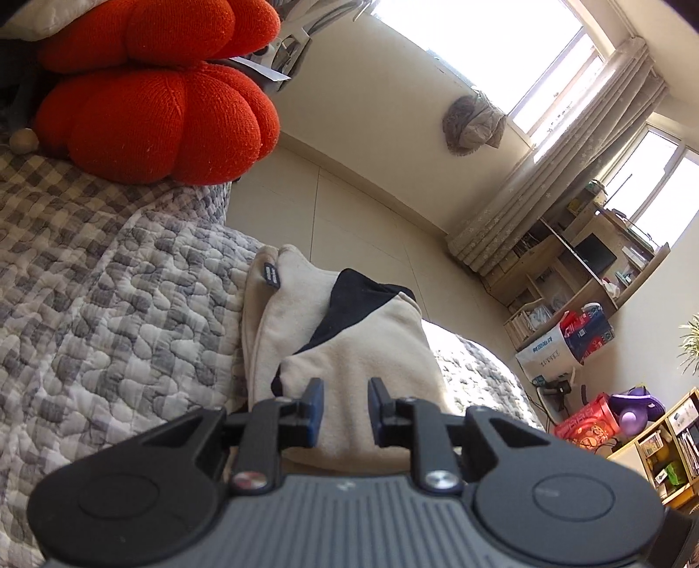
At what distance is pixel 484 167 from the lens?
2.004 metres

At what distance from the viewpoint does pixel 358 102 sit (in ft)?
5.730

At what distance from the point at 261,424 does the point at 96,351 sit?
153mm

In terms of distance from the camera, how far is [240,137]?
1.030 ft

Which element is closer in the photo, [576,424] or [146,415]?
[146,415]

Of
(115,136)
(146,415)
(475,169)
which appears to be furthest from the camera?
(475,169)

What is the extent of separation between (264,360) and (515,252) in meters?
2.409

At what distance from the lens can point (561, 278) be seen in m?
2.010

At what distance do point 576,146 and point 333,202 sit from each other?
1.714 meters

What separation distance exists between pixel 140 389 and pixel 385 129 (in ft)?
6.920

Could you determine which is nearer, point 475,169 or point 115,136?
point 115,136

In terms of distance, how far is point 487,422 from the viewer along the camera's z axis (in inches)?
3.20

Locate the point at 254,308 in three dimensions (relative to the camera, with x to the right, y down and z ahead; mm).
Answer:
(-71, 1, 254)

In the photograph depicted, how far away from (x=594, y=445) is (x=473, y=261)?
59.11 inches

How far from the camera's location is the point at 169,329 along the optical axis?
206 mm

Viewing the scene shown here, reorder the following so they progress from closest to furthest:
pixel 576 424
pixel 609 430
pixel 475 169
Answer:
1. pixel 609 430
2. pixel 576 424
3. pixel 475 169

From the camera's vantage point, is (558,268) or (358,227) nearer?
(358,227)

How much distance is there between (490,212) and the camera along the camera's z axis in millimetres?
2001

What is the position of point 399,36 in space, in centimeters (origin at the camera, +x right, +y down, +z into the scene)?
(33.4, -165.0, 146.3)

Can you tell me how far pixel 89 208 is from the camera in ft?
0.758

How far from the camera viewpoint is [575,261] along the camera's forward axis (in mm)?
1886

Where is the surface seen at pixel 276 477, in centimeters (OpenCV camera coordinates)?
(-1.4, 3.6, 6.1)

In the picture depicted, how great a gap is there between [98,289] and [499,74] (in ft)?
7.975
